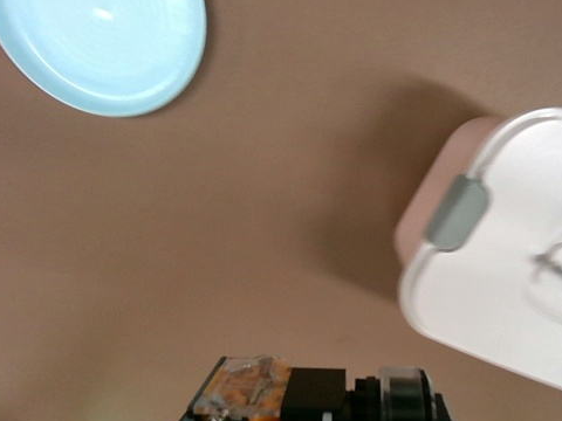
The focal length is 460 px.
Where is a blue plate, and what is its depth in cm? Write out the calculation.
Position in the image: (109, 40)
Edges: (0, 43), (204, 43)
Size in the image = 204 - 0 = 204 px
Actual size ≈ 17.8 cm
Depth = focal length * actual size / size in the image = 460 * 17.8 / 204 = 40.1 cm
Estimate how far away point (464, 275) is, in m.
0.413
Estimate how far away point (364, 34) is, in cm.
46.1
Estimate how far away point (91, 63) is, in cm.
42.9
